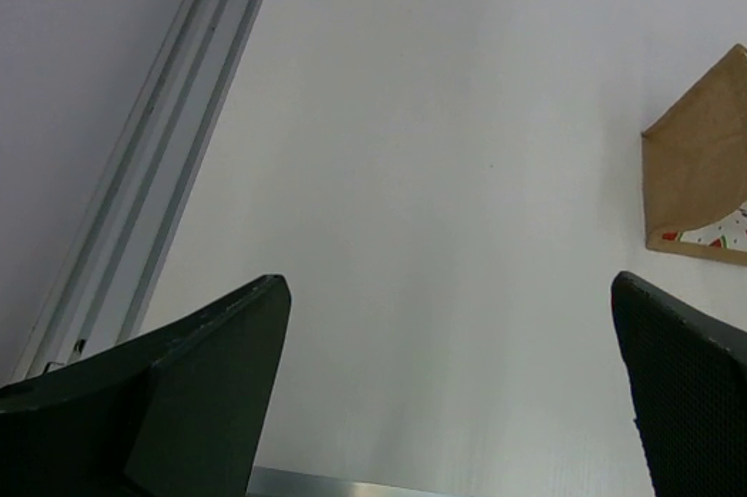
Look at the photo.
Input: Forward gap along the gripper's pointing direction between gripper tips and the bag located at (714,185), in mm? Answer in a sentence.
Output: Only counting the approach direction, the bag located at (714,185) is forward of the fingertip plane by 244 millimetres.
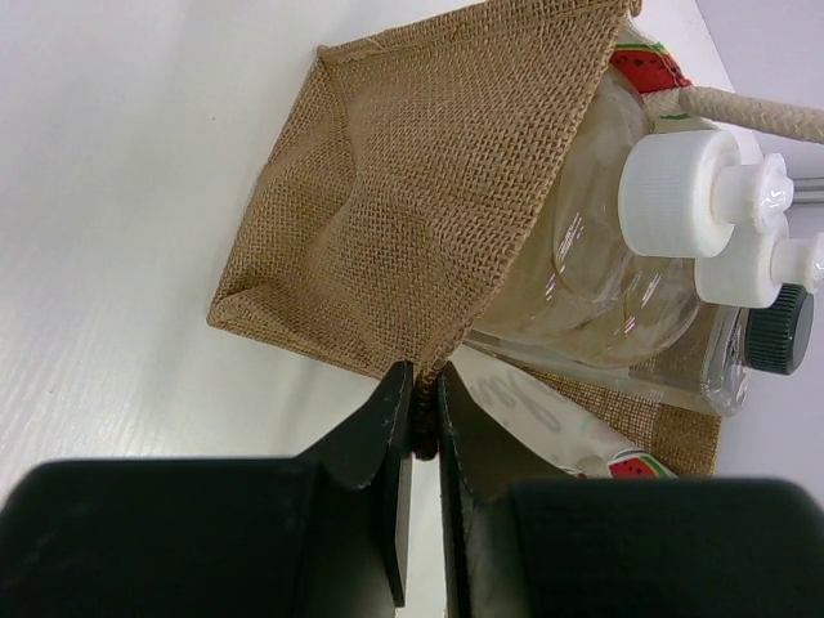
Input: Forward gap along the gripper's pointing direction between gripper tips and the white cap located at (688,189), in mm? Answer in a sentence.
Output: Only counting the approach direction, the white cap located at (688,189) is forward of the fingertip plane by 12 millimetres.
